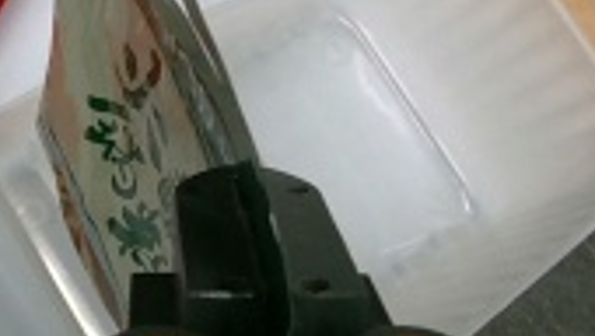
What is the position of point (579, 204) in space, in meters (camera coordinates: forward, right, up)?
(0.326, 0.111, -0.015)

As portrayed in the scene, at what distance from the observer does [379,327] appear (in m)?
0.079

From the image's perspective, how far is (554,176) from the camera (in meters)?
0.352

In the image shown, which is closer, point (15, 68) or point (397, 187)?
point (15, 68)

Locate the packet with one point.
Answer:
(124, 96)

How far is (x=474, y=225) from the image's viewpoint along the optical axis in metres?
0.377

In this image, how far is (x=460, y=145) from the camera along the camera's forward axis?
15.04 inches

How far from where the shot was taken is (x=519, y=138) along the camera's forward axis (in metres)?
0.360

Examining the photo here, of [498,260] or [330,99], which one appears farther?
[330,99]

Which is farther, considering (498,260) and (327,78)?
(327,78)

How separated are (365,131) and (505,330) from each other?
2.912 feet

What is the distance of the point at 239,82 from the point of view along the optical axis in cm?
34.9

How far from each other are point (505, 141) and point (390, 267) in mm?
78

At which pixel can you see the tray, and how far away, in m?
(414, 131), 0.385 m

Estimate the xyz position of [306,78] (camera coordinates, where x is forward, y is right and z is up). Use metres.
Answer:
(0.367, 0.003, 0.042)

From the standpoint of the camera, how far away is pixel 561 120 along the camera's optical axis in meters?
0.344

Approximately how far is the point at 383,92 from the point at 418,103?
0.70 inches

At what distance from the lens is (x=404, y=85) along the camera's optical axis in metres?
0.387

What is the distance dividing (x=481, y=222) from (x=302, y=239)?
0.984 feet
